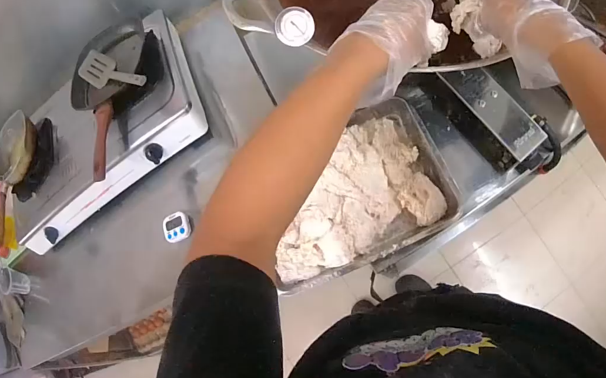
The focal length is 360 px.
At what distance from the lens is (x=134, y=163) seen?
0.765 m

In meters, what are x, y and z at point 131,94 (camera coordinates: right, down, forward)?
(-0.421, -0.202, 0.772)

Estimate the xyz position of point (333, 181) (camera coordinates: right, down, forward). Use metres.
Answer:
(0.055, -0.014, 0.645)

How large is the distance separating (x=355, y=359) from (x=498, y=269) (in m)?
1.342

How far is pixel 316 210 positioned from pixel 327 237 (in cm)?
5.2

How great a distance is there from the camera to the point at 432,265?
1426 mm

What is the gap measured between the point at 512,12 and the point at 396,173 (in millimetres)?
379

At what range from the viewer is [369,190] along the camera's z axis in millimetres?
627

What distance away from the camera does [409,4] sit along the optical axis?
0.350 m

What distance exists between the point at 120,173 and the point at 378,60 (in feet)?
2.233

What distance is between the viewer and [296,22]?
431 millimetres

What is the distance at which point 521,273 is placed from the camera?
132.4 cm

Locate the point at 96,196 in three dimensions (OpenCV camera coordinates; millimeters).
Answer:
(-514, 39, 783)

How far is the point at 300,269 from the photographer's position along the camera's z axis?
651 millimetres

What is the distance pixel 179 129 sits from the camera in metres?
0.744

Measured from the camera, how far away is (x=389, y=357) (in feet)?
0.888

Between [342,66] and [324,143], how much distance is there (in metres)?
0.072
